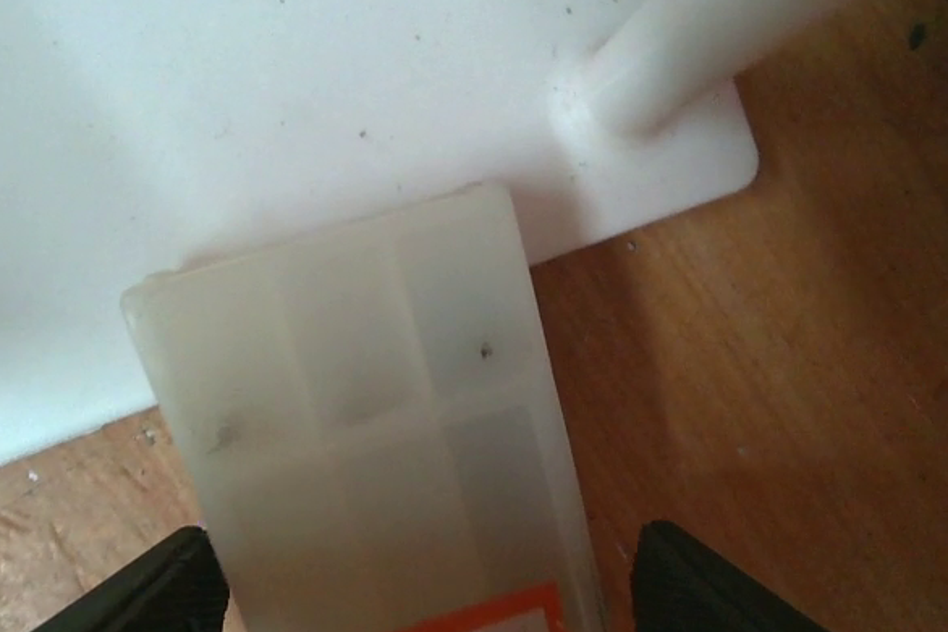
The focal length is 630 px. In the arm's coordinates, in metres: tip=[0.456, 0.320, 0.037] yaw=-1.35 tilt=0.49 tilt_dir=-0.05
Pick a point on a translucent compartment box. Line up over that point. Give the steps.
Translucent compartment box: pixel (384, 437)
Going straight down, the gripper lands at: (431, 552)
Gap right in the image ≈ -0.008 m
Gap up in the image ≈ 0.020 m
Image right, in the arm's axes = (cos(yaw), sin(yaw)) = (cos(-1.35), sin(-1.35)) = (0.219, -0.976)
Image up, in the arm's axes = (-sin(yaw), cos(yaw)) = (0.976, 0.219)
Move = gap right × image right + gap up × image up = -0.008 × (0.219, -0.976) + 0.020 × (0.976, 0.219) = (0.018, 0.012) m
New position = tip + move = (0.456, 0.320) + (0.018, 0.012) = (0.474, 0.332) m
Length of the move = √(0.018² + 0.012²) = 0.022 m
Already lined up (within 0.02 m)? 0.022 ≥ 0.02, so no
